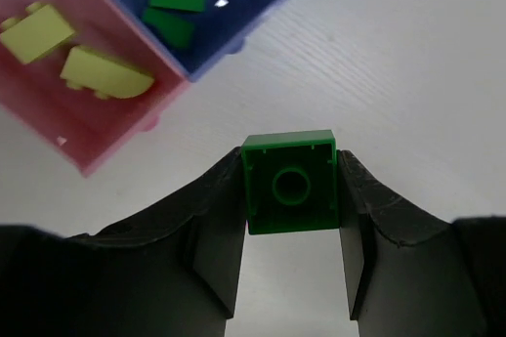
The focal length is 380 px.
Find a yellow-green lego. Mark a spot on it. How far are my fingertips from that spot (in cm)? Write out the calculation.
Where the fingertips would meet: pixel (291, 157), depth ≈ 14.9 cm
Yellow-green lego: pixel (31, 37), depth ≈ 20.8 cm
Ahead = object depth − fingertip depth = 20.8 − 14.9 = 5.9 cm
Right of the fingertips ≈ -14.5 cm
Down from the fingertips ≈ -5.9 cm
Distance = √(ahead² + right² + down²) = √(5.9² + (-14.5)² + (-5.9)²) = 16.7 cm
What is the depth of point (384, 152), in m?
0.360
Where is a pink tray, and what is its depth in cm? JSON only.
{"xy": [85, 127], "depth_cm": 24.7}
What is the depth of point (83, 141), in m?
0.227
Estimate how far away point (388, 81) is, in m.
0.344
